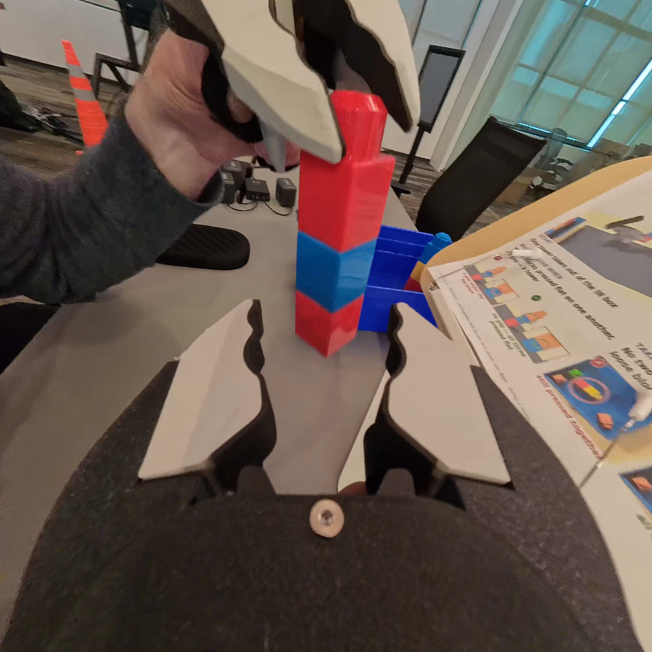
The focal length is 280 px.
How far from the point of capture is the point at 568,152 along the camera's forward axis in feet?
15.000

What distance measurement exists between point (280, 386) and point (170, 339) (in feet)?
0.539

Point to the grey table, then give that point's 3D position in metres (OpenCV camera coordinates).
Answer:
[137,336], at (-0.251, 0.014, 0.368)

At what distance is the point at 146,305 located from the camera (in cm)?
40.9

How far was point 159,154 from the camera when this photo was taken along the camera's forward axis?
0.215 meters

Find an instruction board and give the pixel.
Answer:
(566, 318)

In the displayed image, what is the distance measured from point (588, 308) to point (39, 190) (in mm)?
481

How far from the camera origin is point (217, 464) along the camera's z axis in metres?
0.061

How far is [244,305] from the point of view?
118 mm

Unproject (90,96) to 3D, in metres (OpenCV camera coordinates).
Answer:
(-1.683, -1.630, 1.974)

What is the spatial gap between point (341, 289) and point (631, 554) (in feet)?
0.601

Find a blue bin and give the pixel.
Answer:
(395,282)

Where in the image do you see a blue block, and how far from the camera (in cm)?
(334, 271), 14.1 cm

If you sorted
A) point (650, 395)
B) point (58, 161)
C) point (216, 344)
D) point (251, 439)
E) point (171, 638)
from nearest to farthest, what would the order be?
point (171, 638) < point (251, 439) < point (216, 344) < point (650, 395) < point (58, 161)

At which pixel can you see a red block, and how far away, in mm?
(327,325), 165 mm

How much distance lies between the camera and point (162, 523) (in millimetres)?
51

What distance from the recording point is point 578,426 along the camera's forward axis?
0.166 m

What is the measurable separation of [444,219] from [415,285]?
33.77 inches

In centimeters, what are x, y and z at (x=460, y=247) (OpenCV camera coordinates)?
(15.3, -8.9, 31.8)

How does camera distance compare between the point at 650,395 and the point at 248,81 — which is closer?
the point at 248,81

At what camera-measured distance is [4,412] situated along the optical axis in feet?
0.896
